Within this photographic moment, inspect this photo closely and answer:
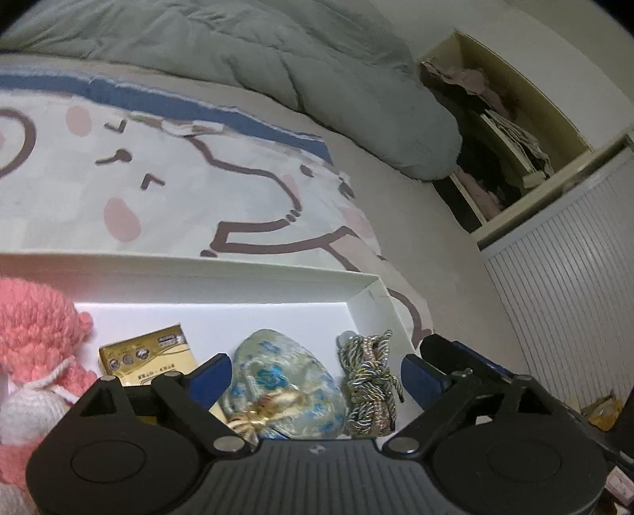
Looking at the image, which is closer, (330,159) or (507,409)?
(507,409)

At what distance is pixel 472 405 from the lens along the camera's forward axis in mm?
78

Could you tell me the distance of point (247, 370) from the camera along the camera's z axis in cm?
16.2

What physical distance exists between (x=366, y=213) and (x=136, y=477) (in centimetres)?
48.1

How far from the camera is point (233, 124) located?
0.346 m

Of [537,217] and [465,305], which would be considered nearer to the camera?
[465,305]

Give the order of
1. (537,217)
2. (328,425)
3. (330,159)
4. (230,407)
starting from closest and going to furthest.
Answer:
(230,407), (328,425), (330,159), (537,217)

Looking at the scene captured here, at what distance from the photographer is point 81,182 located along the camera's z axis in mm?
169

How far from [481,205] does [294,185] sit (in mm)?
894

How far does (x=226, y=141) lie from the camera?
305 millimetres

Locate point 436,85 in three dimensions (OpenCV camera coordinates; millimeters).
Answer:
(527, -897, 994)

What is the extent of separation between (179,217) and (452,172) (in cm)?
103.8

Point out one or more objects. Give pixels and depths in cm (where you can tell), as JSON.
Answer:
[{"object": "cartoon-print sheet", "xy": [178, 190], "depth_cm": 23.6}, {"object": "white box", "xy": [368, 295], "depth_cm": 29.7}, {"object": "pink knitted doll", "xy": [35, 348]}, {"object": "ribbed cabinet door", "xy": [574, 297]}, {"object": "blue-and-gold brocade pouch", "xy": [279, 386], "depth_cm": 16.4}, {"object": "knotted braided cord", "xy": [370, 380]}]

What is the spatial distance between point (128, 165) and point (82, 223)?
78mm

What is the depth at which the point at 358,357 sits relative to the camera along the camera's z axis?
234 mm

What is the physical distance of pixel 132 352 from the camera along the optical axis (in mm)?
131

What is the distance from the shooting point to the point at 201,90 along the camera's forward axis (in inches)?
14.11

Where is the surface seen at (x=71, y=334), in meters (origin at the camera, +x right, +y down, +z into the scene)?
(-0.114, 0.021, 0.101)
